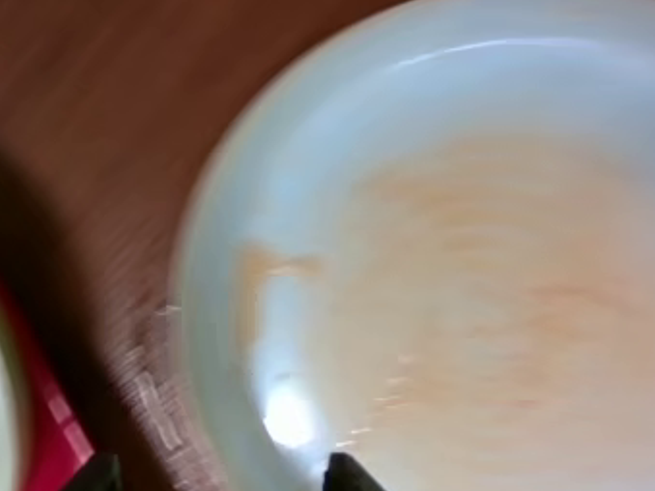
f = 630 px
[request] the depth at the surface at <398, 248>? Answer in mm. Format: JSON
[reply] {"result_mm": 197}
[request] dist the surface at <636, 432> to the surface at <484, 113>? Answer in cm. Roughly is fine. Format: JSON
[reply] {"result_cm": 9}
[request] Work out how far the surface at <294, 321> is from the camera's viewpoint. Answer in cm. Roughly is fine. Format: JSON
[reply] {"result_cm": 21}
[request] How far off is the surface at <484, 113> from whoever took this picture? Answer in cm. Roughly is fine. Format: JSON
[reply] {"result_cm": 19}
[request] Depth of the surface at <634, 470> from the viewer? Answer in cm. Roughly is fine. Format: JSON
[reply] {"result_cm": 18}
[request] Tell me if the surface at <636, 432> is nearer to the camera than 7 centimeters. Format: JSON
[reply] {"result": false}
